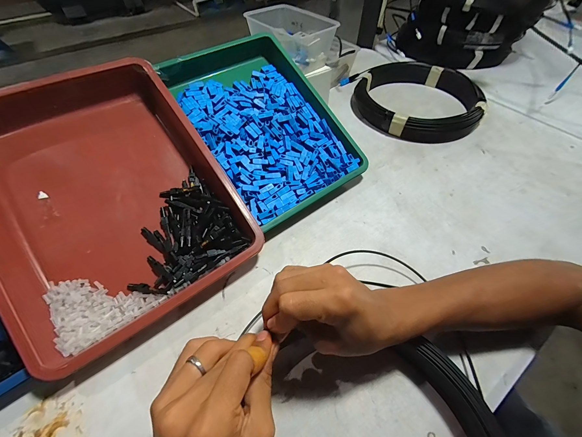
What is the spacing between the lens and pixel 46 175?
1.162ft

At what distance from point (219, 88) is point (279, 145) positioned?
0.149 metres

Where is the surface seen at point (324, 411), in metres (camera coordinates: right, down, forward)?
(0.034, 0.193, 0.259)

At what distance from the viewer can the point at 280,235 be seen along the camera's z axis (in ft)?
1.286

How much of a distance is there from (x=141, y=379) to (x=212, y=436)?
18.5 cm

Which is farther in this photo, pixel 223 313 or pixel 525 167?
pixel 525 167

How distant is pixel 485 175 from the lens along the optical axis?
1.485 feet

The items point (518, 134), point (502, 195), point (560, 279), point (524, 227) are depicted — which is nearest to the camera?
point (560, 279)

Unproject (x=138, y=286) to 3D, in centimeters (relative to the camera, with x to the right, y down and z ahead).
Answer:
(-19.2, 8.6, 32.7)

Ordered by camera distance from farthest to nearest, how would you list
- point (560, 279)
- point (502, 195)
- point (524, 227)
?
point (502, 195) → point (524, 227) → point (560, 279)

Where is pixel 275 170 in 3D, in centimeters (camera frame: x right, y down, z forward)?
(-2.4, -7.8, 41.9)

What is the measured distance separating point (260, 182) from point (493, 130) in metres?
0.500

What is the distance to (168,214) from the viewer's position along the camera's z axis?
0.362 meters

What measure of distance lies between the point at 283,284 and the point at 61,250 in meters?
0.301

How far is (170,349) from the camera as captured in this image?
301 millimetres

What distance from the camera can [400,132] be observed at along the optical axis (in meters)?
0.512

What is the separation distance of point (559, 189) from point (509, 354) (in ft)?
1.036

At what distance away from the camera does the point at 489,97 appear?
2.041ft

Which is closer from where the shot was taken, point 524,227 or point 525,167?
point 524,227

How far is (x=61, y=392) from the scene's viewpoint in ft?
0.895

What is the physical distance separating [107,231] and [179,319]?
0.503 ft

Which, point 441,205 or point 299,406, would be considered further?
point 441,205

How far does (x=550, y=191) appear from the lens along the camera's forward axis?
1.406ft
